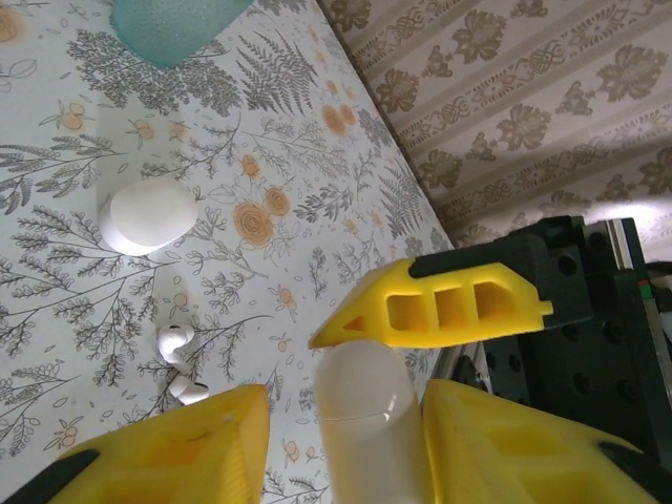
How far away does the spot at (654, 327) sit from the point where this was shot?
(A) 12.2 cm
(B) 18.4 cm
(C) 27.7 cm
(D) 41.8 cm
A
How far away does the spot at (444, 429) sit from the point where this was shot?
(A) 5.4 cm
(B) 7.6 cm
B
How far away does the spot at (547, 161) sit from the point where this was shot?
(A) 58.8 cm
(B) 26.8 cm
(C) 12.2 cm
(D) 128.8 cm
A
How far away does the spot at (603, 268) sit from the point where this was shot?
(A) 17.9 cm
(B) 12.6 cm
B
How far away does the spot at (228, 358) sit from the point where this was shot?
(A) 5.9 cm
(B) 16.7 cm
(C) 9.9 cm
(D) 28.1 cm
D
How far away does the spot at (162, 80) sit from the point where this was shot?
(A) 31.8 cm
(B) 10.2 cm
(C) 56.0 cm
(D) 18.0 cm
A
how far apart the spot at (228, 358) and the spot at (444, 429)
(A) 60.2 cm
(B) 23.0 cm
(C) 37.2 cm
B
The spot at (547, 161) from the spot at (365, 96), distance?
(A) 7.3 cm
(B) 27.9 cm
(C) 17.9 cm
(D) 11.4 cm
B
